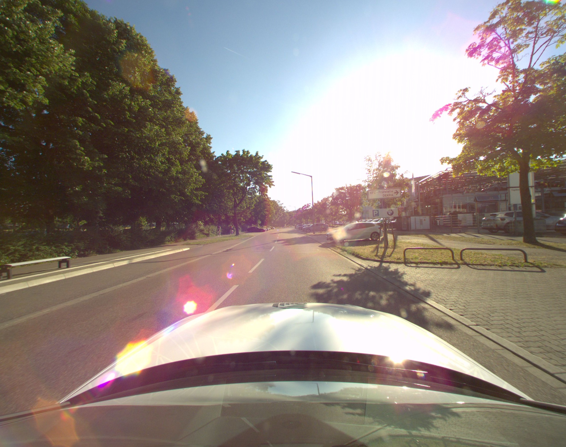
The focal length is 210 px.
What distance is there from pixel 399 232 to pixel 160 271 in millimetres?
21890

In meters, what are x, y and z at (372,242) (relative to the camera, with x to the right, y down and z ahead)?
(5.92, 1.40, 14.72)

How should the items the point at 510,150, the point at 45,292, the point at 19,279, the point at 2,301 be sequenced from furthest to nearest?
the point at 510,150, the point at 19,279, the point at 45,292, the point at 2,301

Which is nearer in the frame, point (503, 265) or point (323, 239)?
point (503, 265)

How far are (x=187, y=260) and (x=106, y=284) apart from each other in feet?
14.9

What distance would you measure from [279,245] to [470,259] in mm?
11508

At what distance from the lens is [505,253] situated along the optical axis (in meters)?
7.79

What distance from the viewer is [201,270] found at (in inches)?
320

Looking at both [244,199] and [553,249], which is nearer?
[553,249]

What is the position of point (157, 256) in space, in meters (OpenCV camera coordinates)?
(-7.58, 1.96, 12.39)

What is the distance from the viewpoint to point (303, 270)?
284 inches

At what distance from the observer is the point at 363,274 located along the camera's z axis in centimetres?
640

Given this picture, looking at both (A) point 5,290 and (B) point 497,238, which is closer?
(A) point 5,290

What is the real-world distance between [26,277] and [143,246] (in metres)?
11.2

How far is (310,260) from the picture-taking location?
9.17 m

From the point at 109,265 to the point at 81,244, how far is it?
526 cm

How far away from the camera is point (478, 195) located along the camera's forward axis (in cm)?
3099

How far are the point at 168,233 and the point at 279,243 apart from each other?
11.9 meters

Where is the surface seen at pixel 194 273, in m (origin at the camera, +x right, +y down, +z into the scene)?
(-3.35, 1.83, 7.69)

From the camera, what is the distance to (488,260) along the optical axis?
687 centimetres

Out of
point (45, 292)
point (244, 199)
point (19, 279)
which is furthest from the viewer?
point (244, 199)

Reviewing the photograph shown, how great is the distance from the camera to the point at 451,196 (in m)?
31.9

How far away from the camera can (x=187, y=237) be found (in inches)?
1012
